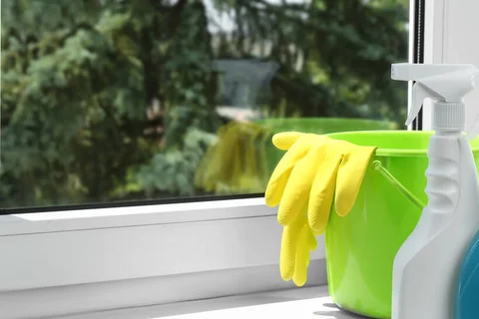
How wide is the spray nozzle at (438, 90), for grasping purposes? 7.7 centimeters
